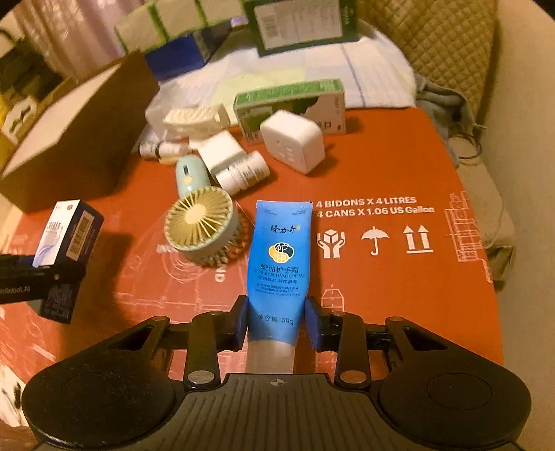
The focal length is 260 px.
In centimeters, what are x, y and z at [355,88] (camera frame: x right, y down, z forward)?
(10.7, -20.9, 30.2)

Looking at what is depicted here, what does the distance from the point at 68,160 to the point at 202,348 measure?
0.317m

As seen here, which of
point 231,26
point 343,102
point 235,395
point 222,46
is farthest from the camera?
point 231,26

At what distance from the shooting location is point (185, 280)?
0.219 meters

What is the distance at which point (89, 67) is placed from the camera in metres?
1.144

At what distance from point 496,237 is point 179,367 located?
2.281ft

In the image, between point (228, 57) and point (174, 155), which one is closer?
point (174, 155)

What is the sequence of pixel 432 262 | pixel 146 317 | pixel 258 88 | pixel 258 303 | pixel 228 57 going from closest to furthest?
pixel 258 303 < pixel 432 262 < pixel 146 317 < pixel 258 88 < pixel 228 57

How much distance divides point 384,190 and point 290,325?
0.516 feet

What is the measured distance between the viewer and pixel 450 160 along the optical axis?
0.733 feet

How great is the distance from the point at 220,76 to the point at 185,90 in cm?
7.0

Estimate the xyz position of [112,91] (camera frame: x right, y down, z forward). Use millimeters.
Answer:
(-242, -220, 278)

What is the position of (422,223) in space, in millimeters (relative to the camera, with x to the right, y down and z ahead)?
(125, -14, 198)

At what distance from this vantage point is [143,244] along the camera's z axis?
9.80 inches

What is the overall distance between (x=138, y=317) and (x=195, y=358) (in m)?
0.182

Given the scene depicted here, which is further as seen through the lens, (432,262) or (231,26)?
(231,26)

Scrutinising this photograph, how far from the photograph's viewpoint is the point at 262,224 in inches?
6.83

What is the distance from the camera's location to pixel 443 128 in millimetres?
600

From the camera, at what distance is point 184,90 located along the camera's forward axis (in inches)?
15.70

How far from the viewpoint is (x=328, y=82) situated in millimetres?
232

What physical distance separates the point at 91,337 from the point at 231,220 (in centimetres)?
19.8

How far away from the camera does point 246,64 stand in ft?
1.305

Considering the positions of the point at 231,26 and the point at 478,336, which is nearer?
the point at 478,336
